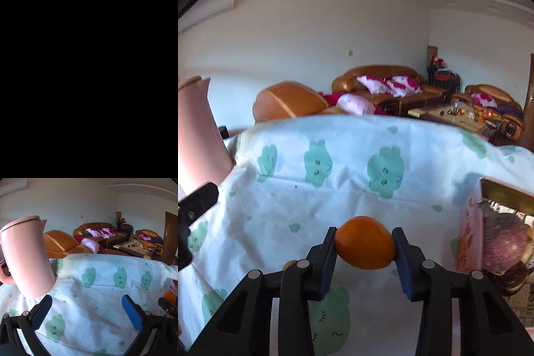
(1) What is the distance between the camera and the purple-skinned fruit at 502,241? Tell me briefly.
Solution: 0.08 meters from the camera.
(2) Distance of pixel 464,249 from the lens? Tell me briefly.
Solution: I'd estimate 0.11 meters.
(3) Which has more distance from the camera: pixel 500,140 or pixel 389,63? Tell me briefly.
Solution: Pixel 389,63 is the farther one.
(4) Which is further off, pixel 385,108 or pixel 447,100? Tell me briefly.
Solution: Pixel 447,100 is farther.
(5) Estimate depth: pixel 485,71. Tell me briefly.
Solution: Roughly 2.33 meters from the viewpoint.
